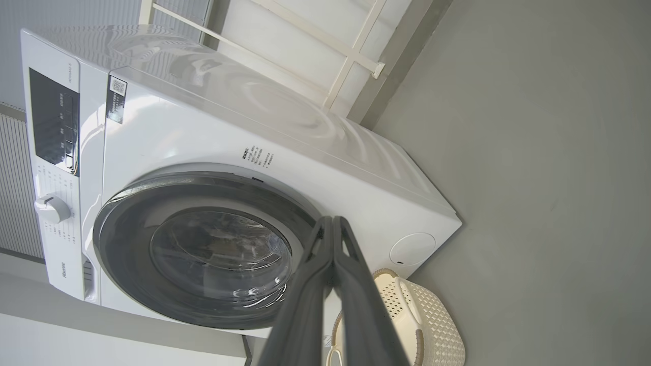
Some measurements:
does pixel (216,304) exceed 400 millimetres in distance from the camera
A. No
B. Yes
B.

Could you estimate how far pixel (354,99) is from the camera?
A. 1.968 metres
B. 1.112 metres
B.

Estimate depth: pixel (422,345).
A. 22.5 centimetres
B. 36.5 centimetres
B.

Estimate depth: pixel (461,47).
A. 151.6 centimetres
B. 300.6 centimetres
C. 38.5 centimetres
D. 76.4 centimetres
D.

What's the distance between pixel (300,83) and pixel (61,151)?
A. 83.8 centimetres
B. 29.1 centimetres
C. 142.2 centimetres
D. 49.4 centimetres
A.

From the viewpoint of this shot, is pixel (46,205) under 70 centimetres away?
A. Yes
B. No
A.

